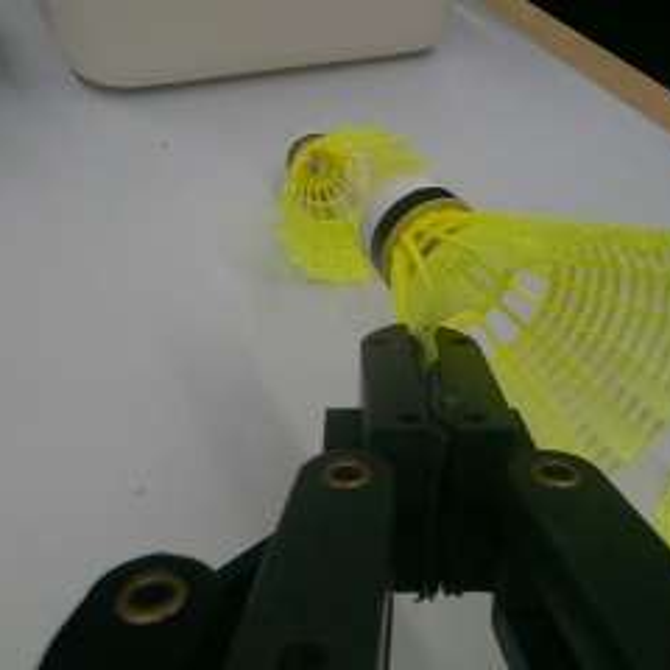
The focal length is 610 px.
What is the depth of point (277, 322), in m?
0.236
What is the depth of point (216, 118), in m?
0.323
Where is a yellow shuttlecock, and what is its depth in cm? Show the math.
Pixel: (347, 160)
Edge pixels: (304, 268), (371, 130)
Size in the image = √((371 - 304)² + (268 - 130)²) = 153 px
True size ≈ 6.2 cm
Distance = focal length × true size / size in the image = 610 × 6.2 / 153 = 24.7 cm
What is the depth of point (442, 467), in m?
0.080
